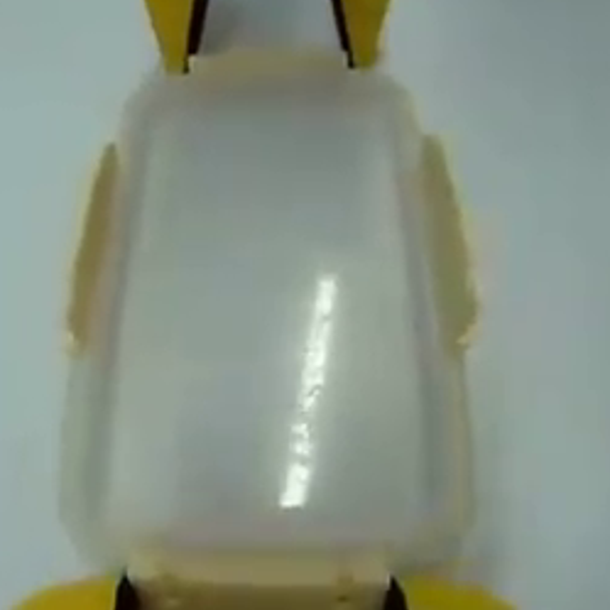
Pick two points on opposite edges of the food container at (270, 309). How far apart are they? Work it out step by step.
Real size ≈ 12.0 cm
Edge pixels: (70, 345), (462, 355)
Size in pixels = √((462 − 70)² + (355 − 345)²) = 392 px
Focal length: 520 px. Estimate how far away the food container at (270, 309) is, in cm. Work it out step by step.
Depth = focal length × real size ÷ size in pixels = 520 × 12.0 ÷ 392 = 15.9 cm
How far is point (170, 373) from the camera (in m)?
0.150
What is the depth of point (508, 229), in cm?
16.3
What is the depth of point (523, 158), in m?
0.175
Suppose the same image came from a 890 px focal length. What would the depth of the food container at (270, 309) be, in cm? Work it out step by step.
Depth = focal length × real size ÷ size in pixels = 890 × 12.0 ÷ 392 = 27.2 cm
